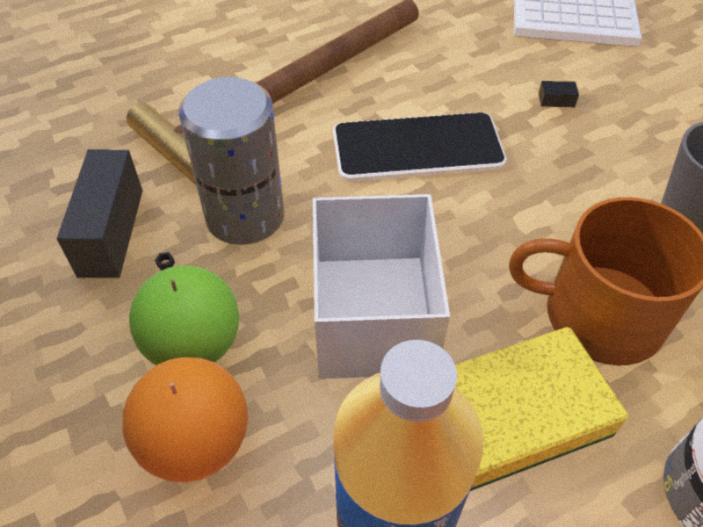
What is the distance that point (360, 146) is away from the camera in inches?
24.54

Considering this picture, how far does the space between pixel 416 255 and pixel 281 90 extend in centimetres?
22.6

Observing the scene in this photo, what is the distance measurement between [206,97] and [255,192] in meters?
0.076

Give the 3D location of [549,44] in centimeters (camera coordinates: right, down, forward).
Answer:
(21.0, -23.3, 73.2)

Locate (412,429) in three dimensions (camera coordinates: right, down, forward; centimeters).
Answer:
(2.5, 6.8, 28.1)

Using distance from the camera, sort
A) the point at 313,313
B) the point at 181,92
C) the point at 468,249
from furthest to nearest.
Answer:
the point at 181,92
the point at 468,249
the point at 313,313

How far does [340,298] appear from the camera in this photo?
528 millimetres

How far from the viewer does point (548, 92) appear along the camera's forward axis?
2.164 ft

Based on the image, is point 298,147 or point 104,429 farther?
point 298,147

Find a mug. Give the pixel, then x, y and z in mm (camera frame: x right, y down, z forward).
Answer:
(631, 262), at (215, -1, 530)

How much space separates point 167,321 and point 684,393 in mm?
358

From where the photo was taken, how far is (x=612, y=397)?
0.447m

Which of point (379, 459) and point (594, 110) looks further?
point (594, 110)

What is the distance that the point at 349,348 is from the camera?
1.499ft

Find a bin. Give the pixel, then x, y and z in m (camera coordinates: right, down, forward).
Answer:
[374, 279], at (0.018, 0.013, 0.538)

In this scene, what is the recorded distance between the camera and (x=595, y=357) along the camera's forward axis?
0.494 m

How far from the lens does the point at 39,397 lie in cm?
47.9

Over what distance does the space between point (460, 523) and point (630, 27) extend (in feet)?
1.809

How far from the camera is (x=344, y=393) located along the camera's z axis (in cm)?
48.2
